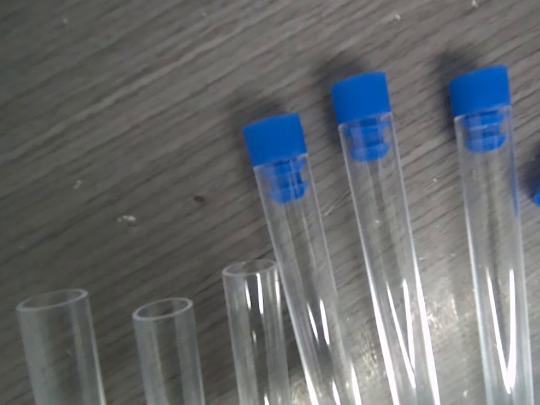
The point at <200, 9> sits 11 cm from the camera.
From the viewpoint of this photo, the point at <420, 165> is 11 cm away.
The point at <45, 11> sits 11 cm from the camera.
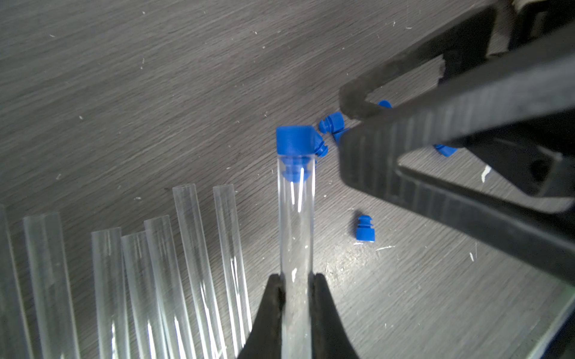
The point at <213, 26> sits 18 cm from the camera.
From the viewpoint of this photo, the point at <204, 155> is 16 cm away.
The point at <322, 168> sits 18 cm from the camera.
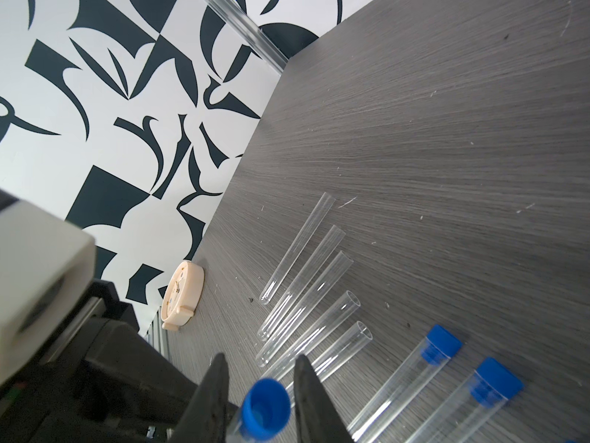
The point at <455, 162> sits 21 cm from the camera.
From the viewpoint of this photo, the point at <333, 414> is 6 cm away.
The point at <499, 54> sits 22 cm from the camera.
